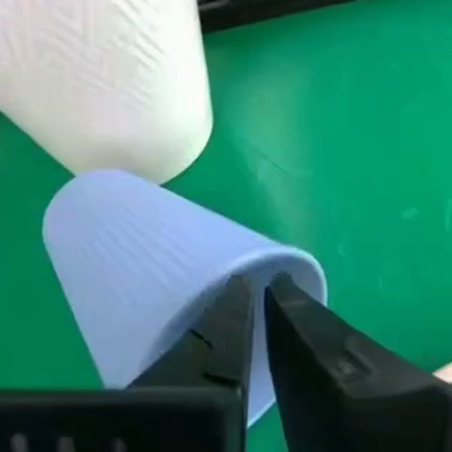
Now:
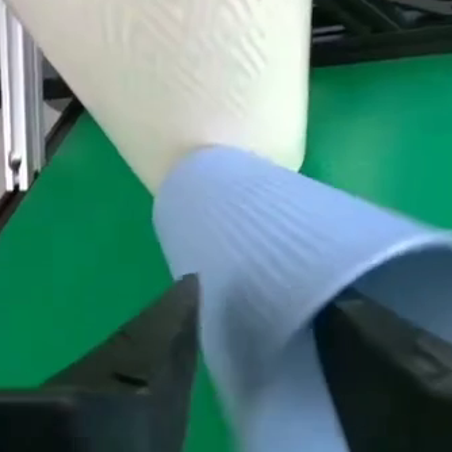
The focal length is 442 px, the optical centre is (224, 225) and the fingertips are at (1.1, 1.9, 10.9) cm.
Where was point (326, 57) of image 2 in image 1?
[220, 22]
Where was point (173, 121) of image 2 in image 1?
[88, 117]
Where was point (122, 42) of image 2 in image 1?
[29, 56]
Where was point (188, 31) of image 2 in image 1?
[87, 39]
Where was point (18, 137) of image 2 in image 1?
out of view
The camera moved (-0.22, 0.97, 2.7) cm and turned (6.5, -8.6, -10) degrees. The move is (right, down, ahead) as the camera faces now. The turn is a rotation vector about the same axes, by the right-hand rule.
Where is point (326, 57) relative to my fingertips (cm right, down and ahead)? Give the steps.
In image 1: (220, 22)
Lens distortion: small
Corrected for the turn = (220, 22) rotated by (-6.5, 8.6, 10) degrees = (315, 85)
Disparity in y = 85 - 57 = 28 px
Pixels from centre = 85 - 225 = -140 px
Depth = (focal length * move down - pixels from centre * move ahead) / disparity = (442 * 0.97 - (-140) * 2.7) / 28 = (428.74 - (-378)) / 28 = 806.74 / 28 = 28.8 cm
Right of the camera = (x - centre x) * depth / focal length = (326 - 224) * 28.8 / 442 = 6.6 cm
Down from the camera = (y - centre y) * depth / focal length = (57 - 225) * 28.8 / 442 = -10.9 cm
Offset = (right, down, depth) - fingertips = (6.6, -10.9, 28.8) - (1.1, 1.9, 10.9) = (5.5, -12.8, 17.9) cm
Would closing now pinch that exact spot? no
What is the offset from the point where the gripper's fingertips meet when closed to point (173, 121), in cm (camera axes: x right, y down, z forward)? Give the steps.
In image 1: (88, 117)
Lens distortion: small
Corrected for the turn = (88, 117) rotated by (-6.5, 8.6, 10) degrees = (175, 156)
Disparity in y = 156 - 121 = 35 px
Pixels from centre = 156 - 225 = -69 px
Depth = (focal length * move down - pixels from centre * move ahead) / disparity = (442 * 0.97 - (-69) * 2.7) / 35 = (428.74 - (-186.3)) / 35 = 615.04 / 35 = 17.6 cm
Right of the camera = (x - centre x) * depth / focal length = (173 - 224) * 17.6 / 442 = -2.0 cm
Down from the camera = (y - centre y) * depth / focal length = (121 - 225) * 17.6 / 442 = -4.1 cm
Offset = (right, down, depth) - fingertips = (-2.0, -4.1, 17.6) - (1.1, 1.9, 10.9) = (-3.1, -6.0, 6.7) cm
Would closing now pinch that exact spot? no
